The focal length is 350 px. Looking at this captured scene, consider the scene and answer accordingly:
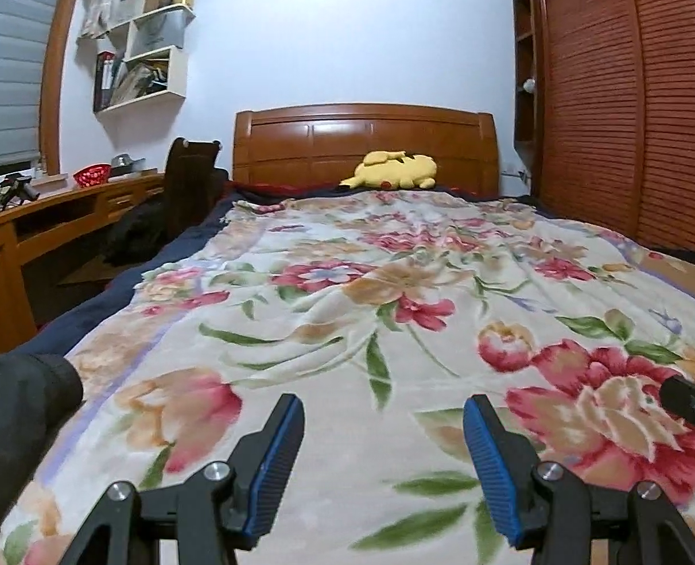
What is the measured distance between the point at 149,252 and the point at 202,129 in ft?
3.592

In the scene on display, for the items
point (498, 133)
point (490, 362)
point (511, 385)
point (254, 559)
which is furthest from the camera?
point (498, 133)

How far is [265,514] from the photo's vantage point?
0.069 meters

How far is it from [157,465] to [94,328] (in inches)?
14.07

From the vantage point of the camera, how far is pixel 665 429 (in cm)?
21.2

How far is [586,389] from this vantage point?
0.303 m

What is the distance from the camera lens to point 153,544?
5.9 cm

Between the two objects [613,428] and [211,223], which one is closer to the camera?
[613,428]

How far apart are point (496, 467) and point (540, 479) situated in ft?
0.043

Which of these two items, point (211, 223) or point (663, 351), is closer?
point (663, 351)

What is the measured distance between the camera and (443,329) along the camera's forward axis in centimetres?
45.2

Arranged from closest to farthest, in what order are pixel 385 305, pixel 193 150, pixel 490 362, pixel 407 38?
pixel 490 362 → pixel 385 305 → pixel 193 150 → pixel 407 38

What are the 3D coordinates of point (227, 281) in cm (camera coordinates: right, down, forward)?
(-23.4, -0.6, 66.1)

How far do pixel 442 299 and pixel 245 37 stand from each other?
201.8cm

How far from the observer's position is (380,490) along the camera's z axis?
0.219 metres

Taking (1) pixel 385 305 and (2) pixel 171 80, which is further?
(2) pixel 171 80

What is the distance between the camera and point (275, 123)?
1795 mm

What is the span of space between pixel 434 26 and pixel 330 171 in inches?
44.67

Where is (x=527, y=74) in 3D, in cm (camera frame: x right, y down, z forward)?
(104.7, -130.6, 168.3)

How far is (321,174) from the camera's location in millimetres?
1809

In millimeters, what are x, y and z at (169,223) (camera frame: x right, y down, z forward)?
(-654, -223, 1163)

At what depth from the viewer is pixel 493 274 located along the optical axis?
63.2 cm

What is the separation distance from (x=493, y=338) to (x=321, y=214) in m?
1.069
